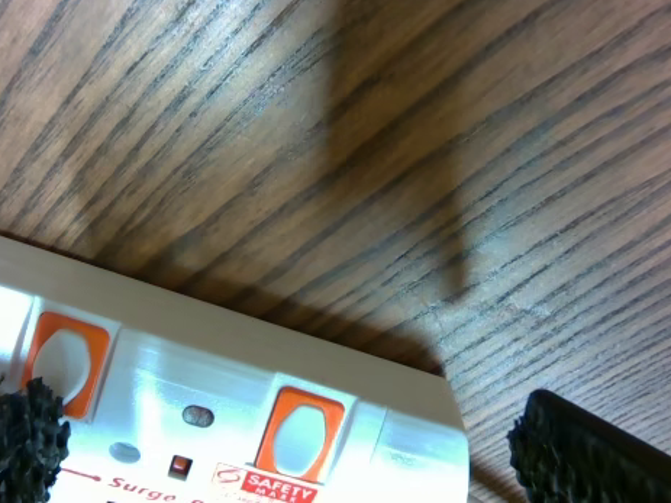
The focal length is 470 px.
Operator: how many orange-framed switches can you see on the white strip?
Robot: there are two orange-framed switches in view.
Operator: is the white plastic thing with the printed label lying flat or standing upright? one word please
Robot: flat
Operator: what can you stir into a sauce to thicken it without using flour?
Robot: a cornstarch slurry
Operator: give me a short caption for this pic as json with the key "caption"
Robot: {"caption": "a white power strip with orange-framed switches on a wood-grain surface"}
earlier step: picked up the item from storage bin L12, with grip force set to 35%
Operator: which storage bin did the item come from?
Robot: it came from storage bin L12.
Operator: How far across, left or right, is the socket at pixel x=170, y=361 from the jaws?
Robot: Taken left-right from the claw, the socket at pixel x=170, y=361 is located 1.1 inches left.
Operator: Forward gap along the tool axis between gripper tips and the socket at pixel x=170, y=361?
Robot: Only counting the approach direction, the socket at pixel x=170, y=361 is forward of the fingertip plane by 0.5 inches.
